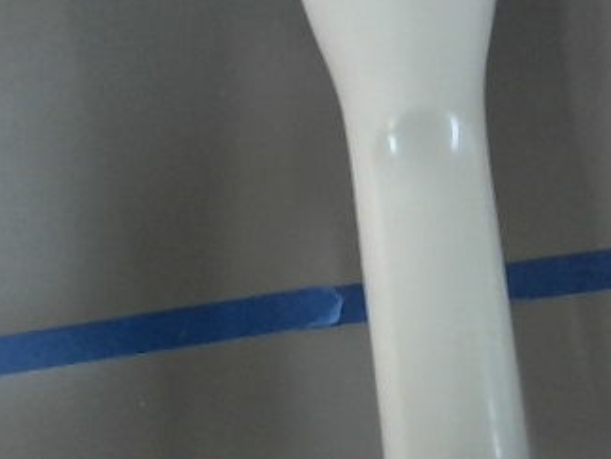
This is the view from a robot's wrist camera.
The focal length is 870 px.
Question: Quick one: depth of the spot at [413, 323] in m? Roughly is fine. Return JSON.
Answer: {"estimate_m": 0.14}

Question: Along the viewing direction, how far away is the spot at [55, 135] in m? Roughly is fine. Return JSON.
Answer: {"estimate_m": 0.21}

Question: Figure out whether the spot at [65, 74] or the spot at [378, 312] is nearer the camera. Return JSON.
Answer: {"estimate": "spot at [378, 312]"}

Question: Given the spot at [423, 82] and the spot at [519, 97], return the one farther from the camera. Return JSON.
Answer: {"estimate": "spot at [519, 97]"}

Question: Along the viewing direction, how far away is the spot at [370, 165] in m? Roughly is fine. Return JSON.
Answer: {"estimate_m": 0.15}

